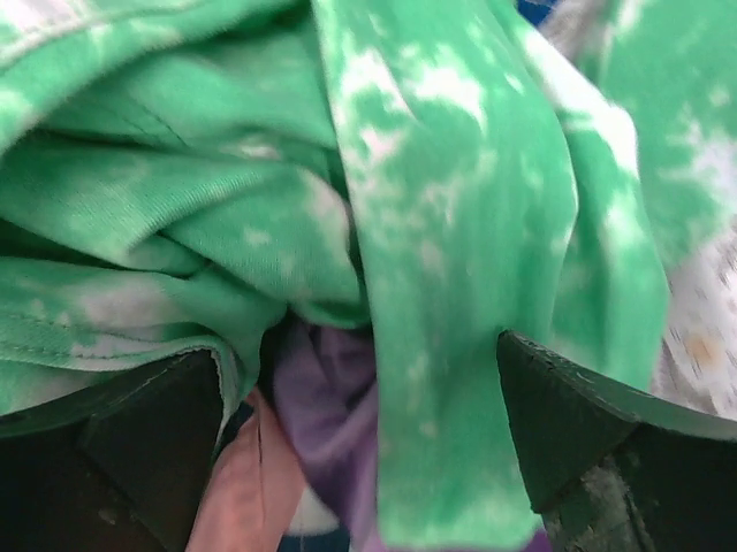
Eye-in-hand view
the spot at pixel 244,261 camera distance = 11.0 centimetres
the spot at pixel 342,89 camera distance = 11.3 centimetres
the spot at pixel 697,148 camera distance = 23.4 centimetres
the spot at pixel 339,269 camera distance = 12.0 centimetres
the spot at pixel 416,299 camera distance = 12.5 centimetres
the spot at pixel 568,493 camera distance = 9.2 centimetres
